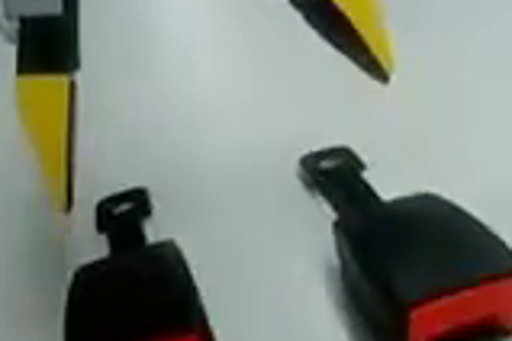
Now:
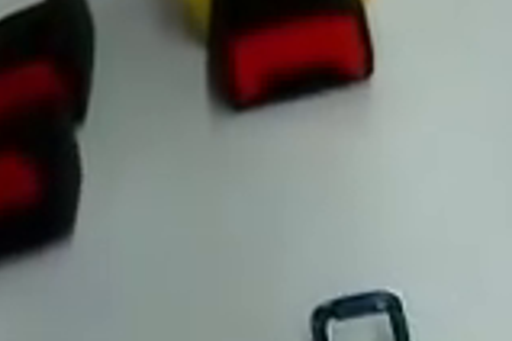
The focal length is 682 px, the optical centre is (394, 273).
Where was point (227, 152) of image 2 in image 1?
out of view
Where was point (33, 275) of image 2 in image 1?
out of view
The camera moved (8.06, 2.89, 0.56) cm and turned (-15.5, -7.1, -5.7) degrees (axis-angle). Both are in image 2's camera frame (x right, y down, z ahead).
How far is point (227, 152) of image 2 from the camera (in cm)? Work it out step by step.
Match in image 1: out of view, so can't triangulate
Estimated depth: about 20.6 cm
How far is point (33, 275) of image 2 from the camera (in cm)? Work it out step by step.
Match in image 1: out of view, so can't triangulate
Estimated depth: about 18.3 cm
